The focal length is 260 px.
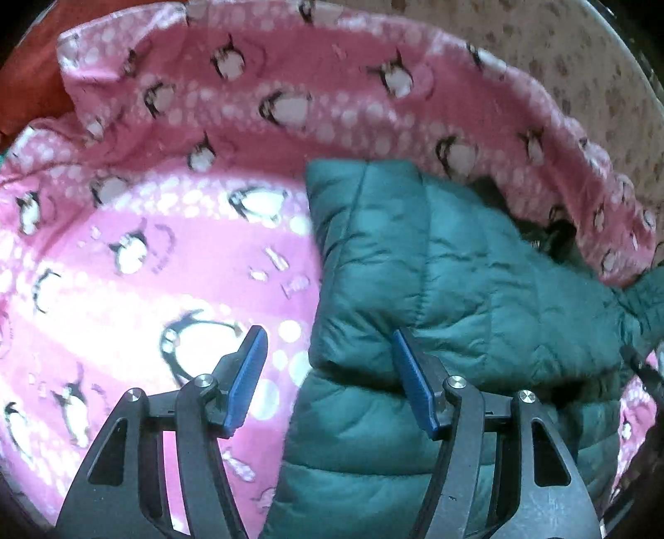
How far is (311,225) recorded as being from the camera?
8.37 inches

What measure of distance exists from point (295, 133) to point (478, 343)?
245 mm

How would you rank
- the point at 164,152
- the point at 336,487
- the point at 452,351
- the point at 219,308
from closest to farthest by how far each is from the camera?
the point at 336,487 < the point at 452,351 < the point at 219,308 < the point at 164,152

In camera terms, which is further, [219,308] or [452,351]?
[219,308]

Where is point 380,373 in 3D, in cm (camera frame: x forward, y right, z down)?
(11.6, 2.5, 5.0)

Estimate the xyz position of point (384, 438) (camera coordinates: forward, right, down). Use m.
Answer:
(0.099, 0.026, 0.078)

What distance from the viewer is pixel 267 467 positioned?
0.108 metres

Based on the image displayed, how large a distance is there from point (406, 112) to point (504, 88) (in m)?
0.122

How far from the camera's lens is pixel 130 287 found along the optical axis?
14.6 cm

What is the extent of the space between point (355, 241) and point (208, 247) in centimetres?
10.9

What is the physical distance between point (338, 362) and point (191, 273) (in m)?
0.117

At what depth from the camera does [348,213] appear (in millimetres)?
159

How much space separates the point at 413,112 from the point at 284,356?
255mm

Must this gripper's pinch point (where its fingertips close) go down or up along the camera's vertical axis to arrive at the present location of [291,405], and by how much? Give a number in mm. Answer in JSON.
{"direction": "down", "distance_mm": 41}

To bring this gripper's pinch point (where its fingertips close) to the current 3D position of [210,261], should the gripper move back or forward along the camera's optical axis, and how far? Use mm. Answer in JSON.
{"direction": "forward", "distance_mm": 39}

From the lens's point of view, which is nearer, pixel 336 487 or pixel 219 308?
pixel 336 487

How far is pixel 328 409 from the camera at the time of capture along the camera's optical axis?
0.107m

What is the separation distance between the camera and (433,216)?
0.541 feet

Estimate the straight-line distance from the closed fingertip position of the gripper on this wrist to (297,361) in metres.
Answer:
0.031

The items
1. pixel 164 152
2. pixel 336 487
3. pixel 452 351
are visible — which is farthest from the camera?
pixel 164 152

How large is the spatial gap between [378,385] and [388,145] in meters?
0.229

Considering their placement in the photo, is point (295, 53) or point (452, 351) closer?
point (452, 351)

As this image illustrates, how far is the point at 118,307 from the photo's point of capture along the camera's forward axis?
0.446 ft

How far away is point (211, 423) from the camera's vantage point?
2.40 inches

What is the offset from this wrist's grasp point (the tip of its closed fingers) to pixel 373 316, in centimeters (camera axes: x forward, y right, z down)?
(-0.4, 2.3, -1.2)

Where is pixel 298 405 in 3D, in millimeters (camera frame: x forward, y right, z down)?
(114, -15, 66)

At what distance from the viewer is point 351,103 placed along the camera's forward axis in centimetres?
21.8
